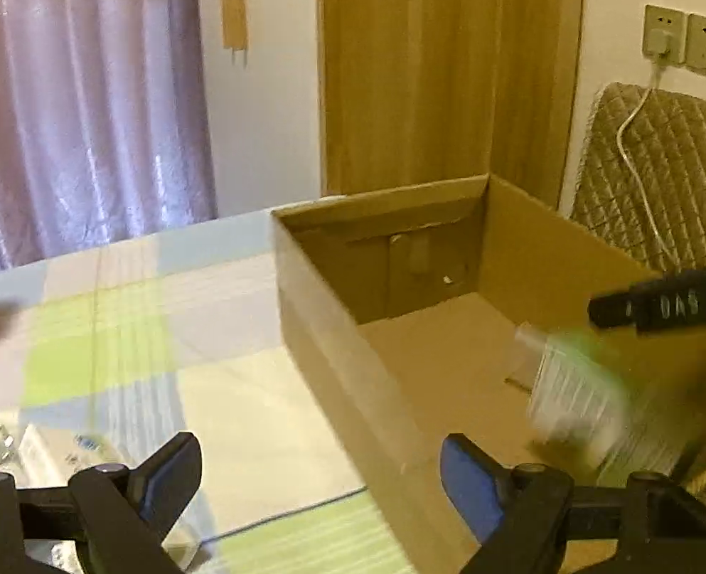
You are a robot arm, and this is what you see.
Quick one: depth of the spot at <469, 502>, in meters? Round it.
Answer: 0.11 m.
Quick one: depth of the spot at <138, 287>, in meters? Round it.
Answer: 0.54 m.
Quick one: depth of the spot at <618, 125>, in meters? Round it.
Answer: 0.74 m.
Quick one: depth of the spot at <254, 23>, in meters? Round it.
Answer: 0.85 m.
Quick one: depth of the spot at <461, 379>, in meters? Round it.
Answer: 0.43 m.
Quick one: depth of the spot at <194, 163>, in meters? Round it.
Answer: 1.45 m.
